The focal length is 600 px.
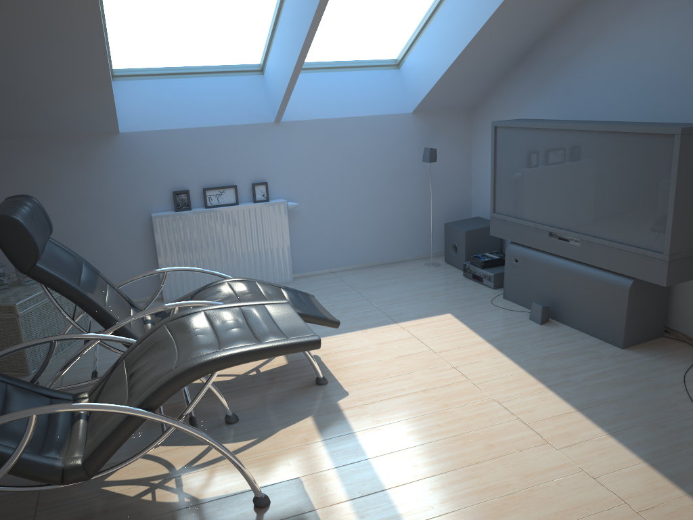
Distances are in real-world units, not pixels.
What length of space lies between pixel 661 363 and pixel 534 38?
109 inches

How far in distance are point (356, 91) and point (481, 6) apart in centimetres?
157

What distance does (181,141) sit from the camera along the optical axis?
5.22 metres

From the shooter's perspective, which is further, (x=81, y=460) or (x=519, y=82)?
(x=519, y=82)

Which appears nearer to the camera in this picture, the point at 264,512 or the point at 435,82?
the point at 264,512

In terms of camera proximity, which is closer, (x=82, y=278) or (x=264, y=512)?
(x=264, y=512)

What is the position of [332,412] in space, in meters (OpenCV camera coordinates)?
(-0.08, 0.86, 3.39)

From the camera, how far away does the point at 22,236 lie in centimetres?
298

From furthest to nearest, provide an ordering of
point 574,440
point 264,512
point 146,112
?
1. point 146,112
2. point 574,440
3. point 264,512

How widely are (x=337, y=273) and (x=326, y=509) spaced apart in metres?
3.51

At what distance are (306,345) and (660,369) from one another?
237 centimetres

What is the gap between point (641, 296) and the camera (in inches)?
155

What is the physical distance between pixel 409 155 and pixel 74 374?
11.9ft

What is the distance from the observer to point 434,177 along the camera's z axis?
6.16 m

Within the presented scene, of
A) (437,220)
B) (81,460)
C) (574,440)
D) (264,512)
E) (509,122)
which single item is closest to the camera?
(81,460)

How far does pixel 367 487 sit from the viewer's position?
2739mm

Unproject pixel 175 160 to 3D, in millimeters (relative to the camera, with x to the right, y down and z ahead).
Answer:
(-1492, -871, 5239)

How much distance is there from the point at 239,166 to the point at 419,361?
256 centimetres

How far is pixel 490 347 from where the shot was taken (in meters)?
4.13

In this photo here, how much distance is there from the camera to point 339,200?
5858 millimetres

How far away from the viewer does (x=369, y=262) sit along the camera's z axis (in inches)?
241

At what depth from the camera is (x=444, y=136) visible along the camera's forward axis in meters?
6.09

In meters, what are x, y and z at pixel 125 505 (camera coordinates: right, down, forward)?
(-0.99, 1.10, 2.70)
